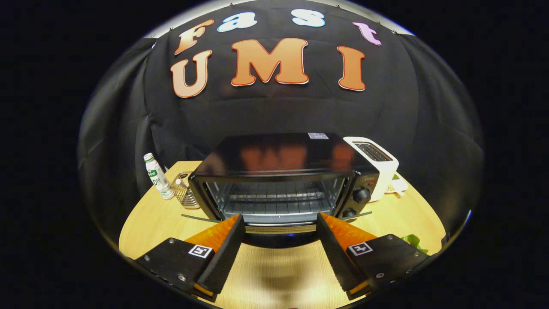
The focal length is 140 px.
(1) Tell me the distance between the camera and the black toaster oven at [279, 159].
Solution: 0.247 metres or so.
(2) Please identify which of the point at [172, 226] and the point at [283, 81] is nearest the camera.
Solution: The point at [172, 226] is closer.
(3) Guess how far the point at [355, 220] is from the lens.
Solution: 0.288 metres.
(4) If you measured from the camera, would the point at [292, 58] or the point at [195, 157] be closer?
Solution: The point at [292, 58], I think.
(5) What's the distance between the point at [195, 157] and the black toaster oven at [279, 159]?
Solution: Just about 0.744 metres.
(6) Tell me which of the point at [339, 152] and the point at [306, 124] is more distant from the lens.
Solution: The point at [306, 124] is deeper.
